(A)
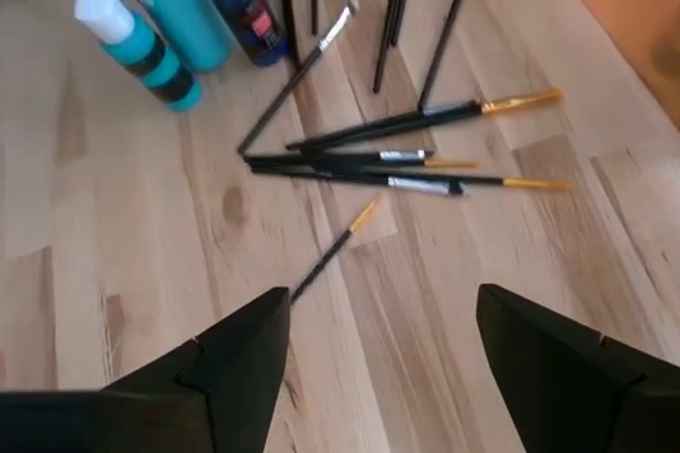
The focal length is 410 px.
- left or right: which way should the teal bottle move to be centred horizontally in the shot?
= right
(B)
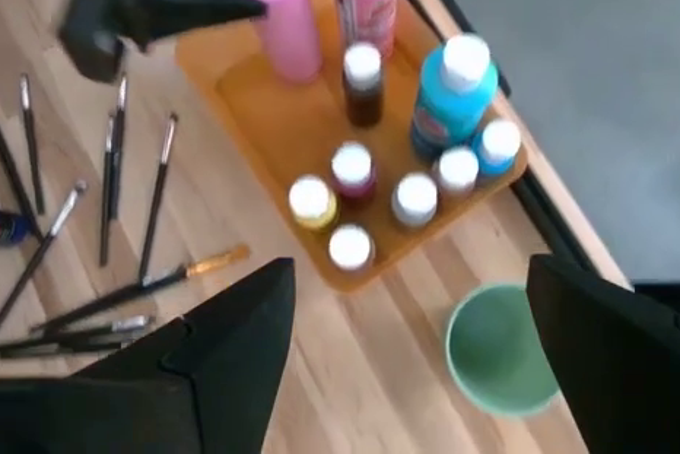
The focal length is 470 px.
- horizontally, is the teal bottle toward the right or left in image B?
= right
